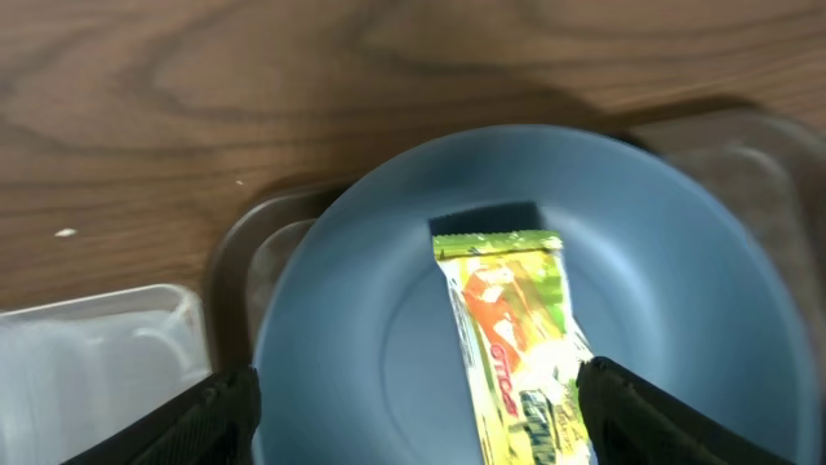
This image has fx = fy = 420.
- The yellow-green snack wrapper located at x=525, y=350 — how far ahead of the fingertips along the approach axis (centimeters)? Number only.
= 6.6
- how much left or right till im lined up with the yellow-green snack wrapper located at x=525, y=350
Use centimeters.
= right by 4.7
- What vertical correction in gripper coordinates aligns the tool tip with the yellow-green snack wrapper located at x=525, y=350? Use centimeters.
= down by 5.0
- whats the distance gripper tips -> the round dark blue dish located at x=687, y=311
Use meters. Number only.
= 0.144
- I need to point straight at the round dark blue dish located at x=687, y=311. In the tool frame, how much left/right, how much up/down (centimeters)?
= right by 11.8 and down by 3.7
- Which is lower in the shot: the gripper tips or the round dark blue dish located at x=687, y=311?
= the gripper tips
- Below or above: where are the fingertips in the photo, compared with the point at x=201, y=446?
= above
